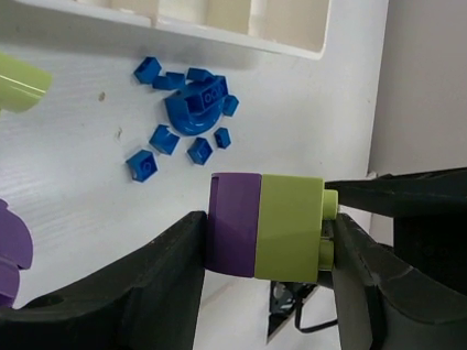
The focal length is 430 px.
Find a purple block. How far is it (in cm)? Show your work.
Pixel: (235, 200)
Edges: (228, 274), (237, 173)
Size in pixels = sqrt((237 - 228)^2 + (274 - 173)^2) = 101 px
Physical size: about 3.1 cm
Depth = focal length * physical size / size in pixels = 430 * 3.1 / 101 = 13.2 cm
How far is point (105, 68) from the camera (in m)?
0.26
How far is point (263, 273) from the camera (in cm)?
13.1
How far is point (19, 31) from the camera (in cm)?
20.7
